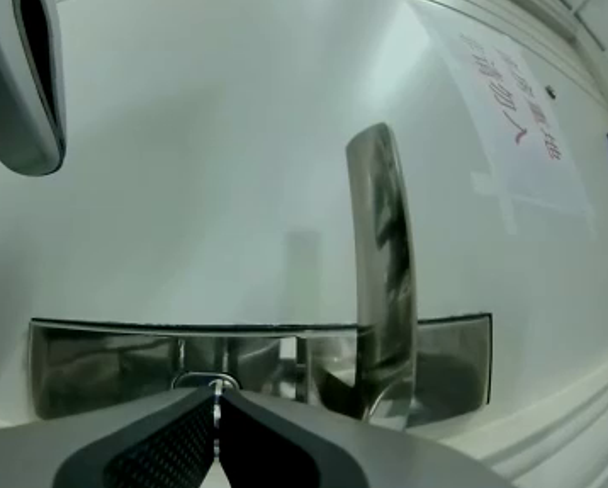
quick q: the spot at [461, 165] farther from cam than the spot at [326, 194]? Yes
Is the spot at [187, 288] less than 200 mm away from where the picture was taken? Yes
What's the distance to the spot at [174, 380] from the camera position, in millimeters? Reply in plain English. Somewhere near 117 mm.
